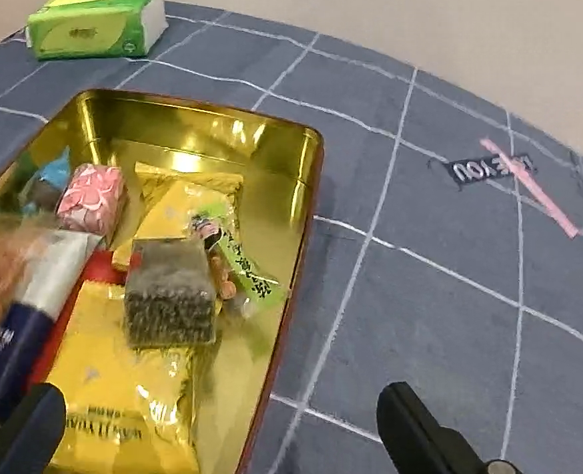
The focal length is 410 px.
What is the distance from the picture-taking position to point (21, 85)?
0.34 m

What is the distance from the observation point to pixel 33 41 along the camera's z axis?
1.162 feet

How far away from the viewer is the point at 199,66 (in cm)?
38.6

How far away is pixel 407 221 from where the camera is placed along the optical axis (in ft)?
0.96

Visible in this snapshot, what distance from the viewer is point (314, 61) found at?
428 millimetres

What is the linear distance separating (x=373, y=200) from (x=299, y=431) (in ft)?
0.57

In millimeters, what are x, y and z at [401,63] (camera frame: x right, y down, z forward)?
(142, -214, 468)

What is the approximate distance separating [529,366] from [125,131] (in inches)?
13.09

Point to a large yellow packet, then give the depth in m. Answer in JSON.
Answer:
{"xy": [124, 407], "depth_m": 0.141}

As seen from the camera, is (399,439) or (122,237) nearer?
(399,439)

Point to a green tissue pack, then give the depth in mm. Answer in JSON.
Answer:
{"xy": [97, 23], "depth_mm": 351}

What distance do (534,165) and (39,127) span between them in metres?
0.48

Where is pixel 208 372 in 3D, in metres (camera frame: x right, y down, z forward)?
(-0.041, 0.068, 0.198)

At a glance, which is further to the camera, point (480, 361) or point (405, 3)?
point (405, 3)

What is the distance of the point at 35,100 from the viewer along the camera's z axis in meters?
0.33

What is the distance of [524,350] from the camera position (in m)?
0.24

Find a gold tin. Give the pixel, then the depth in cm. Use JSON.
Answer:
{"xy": [291, 193], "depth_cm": 28.7}

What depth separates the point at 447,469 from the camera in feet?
0.23

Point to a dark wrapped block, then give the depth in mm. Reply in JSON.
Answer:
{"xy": [167, 300], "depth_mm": 154}

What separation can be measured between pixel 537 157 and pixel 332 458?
390mm

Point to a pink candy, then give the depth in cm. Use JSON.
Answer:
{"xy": [91, 197], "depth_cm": 22.5}
